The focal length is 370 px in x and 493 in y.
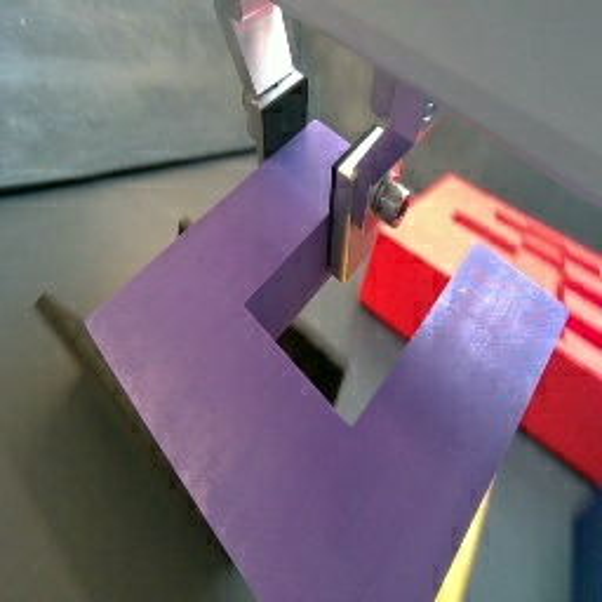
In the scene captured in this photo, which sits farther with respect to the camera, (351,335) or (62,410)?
(351,335)

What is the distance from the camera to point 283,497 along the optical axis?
3.26 inches

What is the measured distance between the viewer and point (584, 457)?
237 mm

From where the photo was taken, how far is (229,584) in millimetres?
147

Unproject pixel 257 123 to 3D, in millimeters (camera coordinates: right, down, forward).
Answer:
(-13, -47, 129)

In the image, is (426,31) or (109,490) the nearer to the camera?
(426,31)

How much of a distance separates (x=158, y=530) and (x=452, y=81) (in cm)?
15.9

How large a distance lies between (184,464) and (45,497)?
0.340ft

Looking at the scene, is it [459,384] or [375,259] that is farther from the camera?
[375,259]

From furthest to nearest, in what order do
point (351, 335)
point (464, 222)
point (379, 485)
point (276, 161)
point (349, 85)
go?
point (349, 85)
point (464, 222)
point (351, 335)
point (276, 161)
point (379, 485)

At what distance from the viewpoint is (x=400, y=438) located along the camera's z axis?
8.9 cm

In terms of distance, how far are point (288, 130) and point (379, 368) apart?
0.16 metres

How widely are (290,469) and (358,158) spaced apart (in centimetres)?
6.9

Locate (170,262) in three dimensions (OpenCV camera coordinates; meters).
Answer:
(-0.039, -0.009, 0.115)

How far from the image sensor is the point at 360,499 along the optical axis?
0.08 meters

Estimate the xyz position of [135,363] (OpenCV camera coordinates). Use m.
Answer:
(-0.043, 0.013, 0.098)

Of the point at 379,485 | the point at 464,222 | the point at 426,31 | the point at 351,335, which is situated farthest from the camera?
the point at 464,222

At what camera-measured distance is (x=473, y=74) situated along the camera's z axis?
6.1 centimetres

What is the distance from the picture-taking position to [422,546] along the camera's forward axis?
3.07 inches

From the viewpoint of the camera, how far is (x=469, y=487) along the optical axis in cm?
8.4

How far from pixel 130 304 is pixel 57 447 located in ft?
0.31

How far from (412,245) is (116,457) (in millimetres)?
219

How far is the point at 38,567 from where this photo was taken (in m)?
0.13
